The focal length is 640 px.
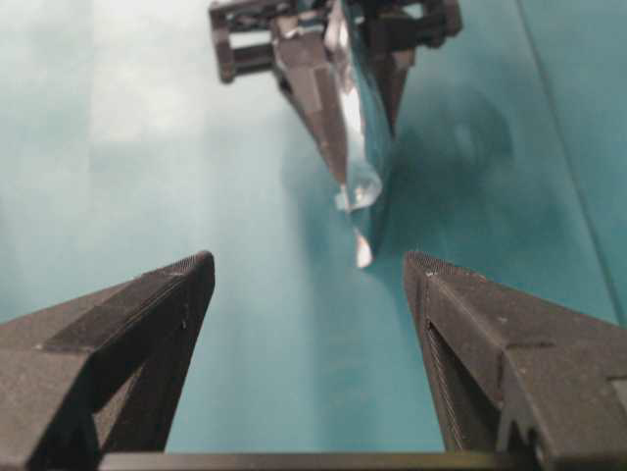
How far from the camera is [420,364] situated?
384 mm

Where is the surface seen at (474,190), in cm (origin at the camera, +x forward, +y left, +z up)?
(42.0, -10.9, 3.6)

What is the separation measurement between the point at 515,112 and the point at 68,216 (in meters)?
0.324

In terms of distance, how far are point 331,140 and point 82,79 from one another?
0.245m

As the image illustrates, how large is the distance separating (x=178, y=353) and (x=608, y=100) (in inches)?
15.58

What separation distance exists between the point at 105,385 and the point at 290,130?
1.234 ft

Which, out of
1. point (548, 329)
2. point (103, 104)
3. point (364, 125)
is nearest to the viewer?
point (548, 329)

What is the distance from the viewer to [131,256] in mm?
438

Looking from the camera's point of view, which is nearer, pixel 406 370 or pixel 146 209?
pixel 406 370

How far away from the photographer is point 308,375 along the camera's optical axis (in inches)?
15.39

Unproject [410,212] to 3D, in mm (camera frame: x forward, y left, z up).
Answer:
(421, -67, 21)

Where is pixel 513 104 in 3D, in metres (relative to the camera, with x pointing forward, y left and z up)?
(0.440, -0.141, 0.097)

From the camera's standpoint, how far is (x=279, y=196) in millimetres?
439

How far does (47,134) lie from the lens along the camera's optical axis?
1.598ft

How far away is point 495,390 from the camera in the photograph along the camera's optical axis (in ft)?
0.304

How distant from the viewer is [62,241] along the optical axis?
45.0 cm

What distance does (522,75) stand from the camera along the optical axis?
0.448 m

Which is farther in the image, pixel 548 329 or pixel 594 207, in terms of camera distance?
pixel 594 207

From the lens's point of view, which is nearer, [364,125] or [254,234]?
[364,125]

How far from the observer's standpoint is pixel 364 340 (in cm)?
39.4

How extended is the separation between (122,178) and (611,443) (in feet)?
1.407

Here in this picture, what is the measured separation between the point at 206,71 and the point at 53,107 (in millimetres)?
124

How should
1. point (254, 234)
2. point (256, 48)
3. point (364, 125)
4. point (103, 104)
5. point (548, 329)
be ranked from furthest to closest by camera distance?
point (103, 104)
point (254, 234)
point (256, 48)
point (364, 125)
point (548, 329)
